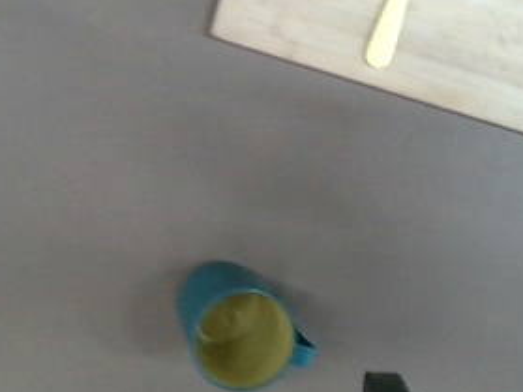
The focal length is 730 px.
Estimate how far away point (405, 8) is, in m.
0.629
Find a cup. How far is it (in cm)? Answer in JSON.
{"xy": [244, 336], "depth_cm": 61.2}
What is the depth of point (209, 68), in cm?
62.6
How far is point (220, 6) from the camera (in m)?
0.607
